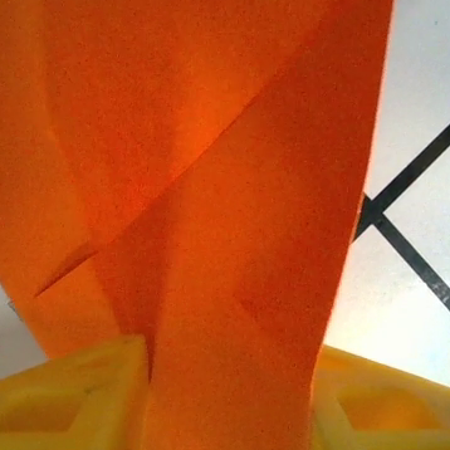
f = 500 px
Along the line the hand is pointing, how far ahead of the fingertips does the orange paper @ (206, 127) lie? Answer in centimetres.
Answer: 2.0 cm.
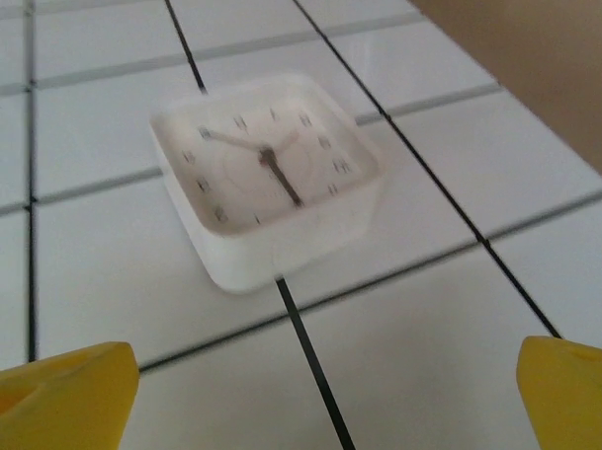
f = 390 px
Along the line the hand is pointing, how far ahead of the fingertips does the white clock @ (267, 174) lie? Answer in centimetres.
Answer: 10.5 cm.
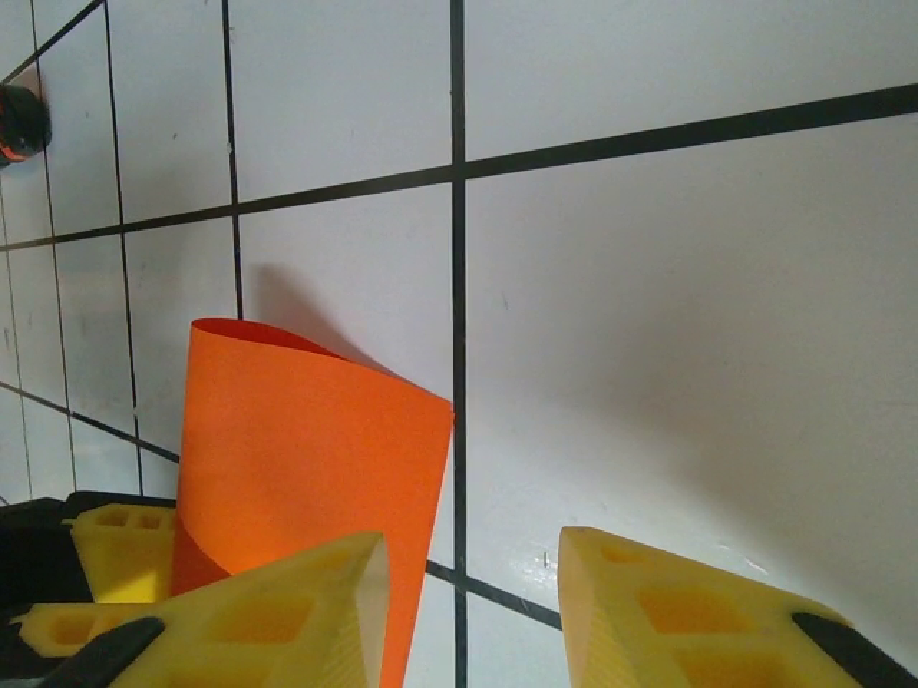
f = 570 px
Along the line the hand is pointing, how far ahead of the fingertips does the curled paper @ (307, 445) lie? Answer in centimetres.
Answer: 6.1 cm.
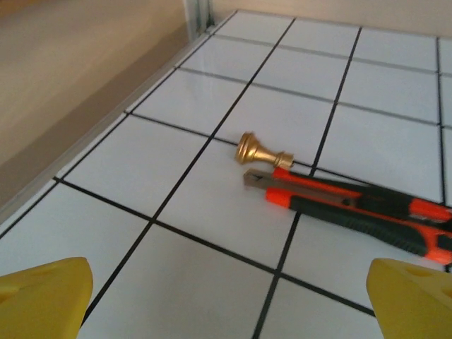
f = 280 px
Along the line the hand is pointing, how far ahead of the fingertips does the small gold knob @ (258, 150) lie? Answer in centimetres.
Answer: 14.9 cm.
